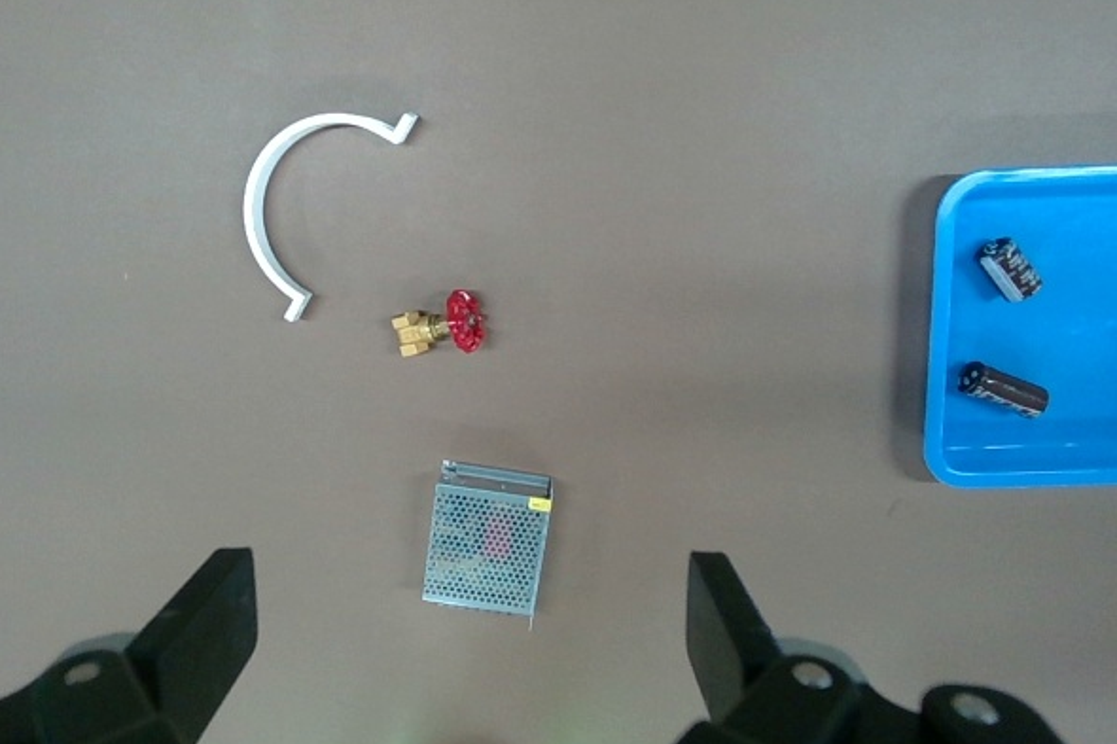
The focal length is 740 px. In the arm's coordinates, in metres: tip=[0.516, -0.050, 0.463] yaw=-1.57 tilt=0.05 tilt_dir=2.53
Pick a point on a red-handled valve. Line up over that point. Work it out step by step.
Red-handled valve: pixel (462, 324)
Spot straight below the gripper: (520, 318)
Offset right in the picture ≈ -0.045 m
Offset up in the picture ≈ 0.001 m
Picture right, in the arm's axes = (cos(yaw), sin(yaw)) = (cos(-1.57), sin(-1.57)) = (0.001, -1.000)
Picture up, in the arm's axes = (-sin(yaw), cos(yaw)) = (1.000, 0.001)
Move = offset right · picture right + offset up · picture up = -0.045 · (0.001, -1.000) + 0.001 · (1.000, 0.001) = (0.001, 0.045) m
Target = tip + move = (0.516, -0.050) + (0.001, 0.045) = (0.517, -0.005) m
Distance to move = √(0.001² + 0.045²) = 0.045 m
Lined up to begin with (within 0.02 m)? 0.045 ≥ 0.02, so no
